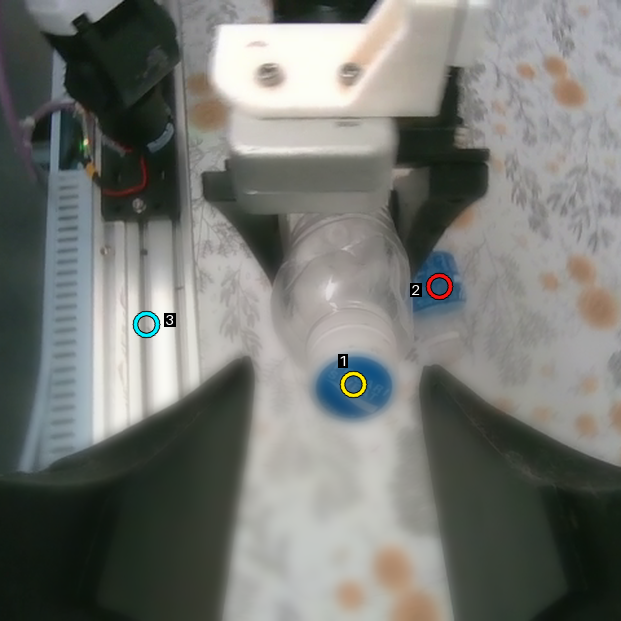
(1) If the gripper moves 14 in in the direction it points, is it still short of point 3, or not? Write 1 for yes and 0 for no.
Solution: 0
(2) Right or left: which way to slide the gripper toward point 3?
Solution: left
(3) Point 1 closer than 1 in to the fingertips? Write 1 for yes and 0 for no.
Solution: 1
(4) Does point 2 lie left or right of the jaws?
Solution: right
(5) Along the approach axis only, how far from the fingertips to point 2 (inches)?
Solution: 7.9 in
